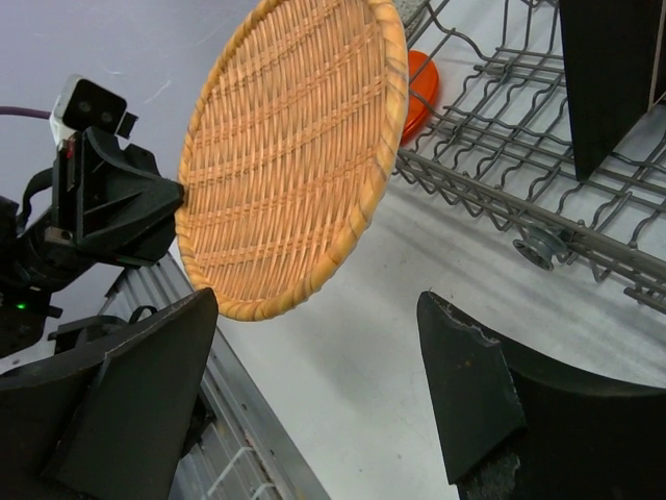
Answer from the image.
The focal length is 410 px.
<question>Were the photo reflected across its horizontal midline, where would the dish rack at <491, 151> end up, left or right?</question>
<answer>Right</answer>
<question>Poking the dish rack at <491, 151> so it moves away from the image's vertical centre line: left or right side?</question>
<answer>Left</answer>
